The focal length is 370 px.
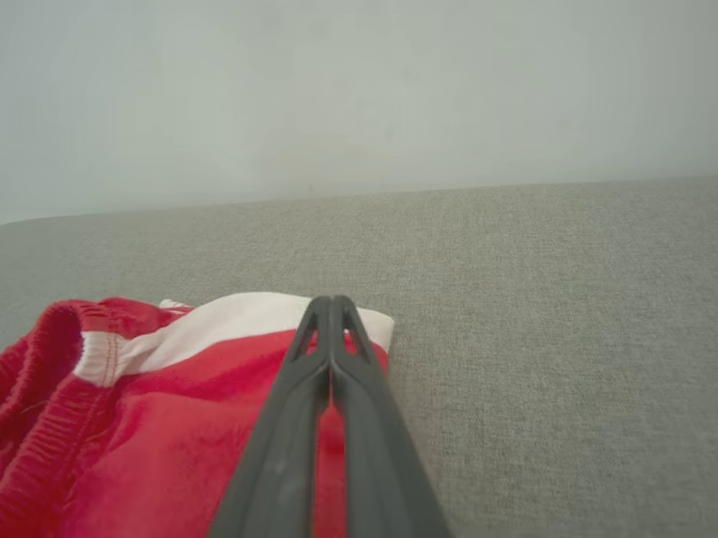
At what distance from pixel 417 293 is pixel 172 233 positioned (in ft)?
0.752

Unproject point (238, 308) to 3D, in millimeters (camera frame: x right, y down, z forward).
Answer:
(-55, 18, 163)

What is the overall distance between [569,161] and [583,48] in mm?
105

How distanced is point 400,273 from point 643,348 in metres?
0.121

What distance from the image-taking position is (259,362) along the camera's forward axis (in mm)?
140

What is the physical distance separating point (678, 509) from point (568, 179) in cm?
37.1

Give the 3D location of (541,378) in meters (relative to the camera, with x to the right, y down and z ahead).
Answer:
(0.077, 0.046, 0.153)

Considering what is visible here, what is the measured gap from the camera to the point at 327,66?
0.393 meters

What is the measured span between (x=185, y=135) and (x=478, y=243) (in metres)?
0.415

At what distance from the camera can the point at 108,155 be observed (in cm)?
51.3

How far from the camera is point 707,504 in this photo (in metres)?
0.110

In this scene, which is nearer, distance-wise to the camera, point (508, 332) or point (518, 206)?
point (508, 332)

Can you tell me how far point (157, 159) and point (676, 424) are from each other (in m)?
0.583

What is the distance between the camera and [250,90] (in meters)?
0.423

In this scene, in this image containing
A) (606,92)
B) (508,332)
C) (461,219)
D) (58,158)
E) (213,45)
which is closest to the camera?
(508,332)

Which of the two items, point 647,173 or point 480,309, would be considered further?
point 647,173

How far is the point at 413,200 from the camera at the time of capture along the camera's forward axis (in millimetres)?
302

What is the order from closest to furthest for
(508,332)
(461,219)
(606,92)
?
(508,332), (461,219), (606,92)

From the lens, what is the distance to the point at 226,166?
1.599 ft

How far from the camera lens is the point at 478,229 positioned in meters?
0.245

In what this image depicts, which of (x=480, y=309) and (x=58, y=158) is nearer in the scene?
(x=480, y=309)

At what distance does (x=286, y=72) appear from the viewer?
40.4 cm

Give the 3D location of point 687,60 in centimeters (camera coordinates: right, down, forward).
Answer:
(29.2, -18.5, 33.1)
